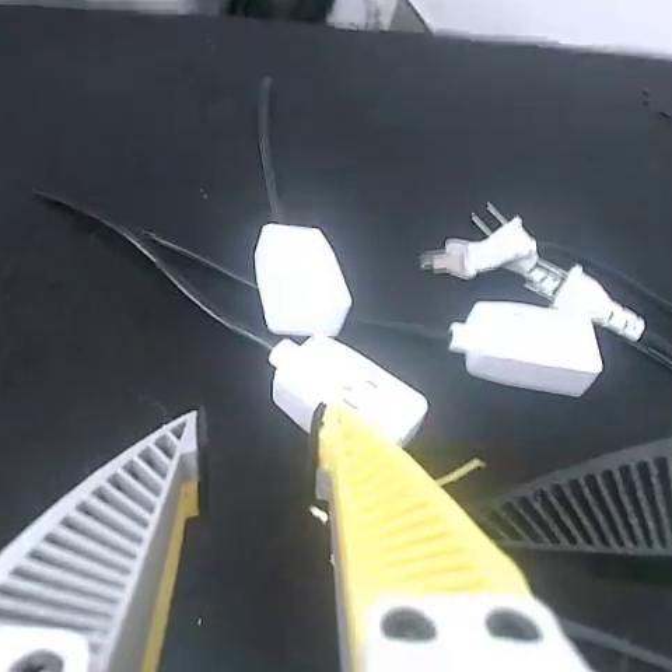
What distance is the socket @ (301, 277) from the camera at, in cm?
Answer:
Around 23.5 centimeters.
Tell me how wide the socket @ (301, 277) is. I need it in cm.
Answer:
Around 3.4 centimeters.
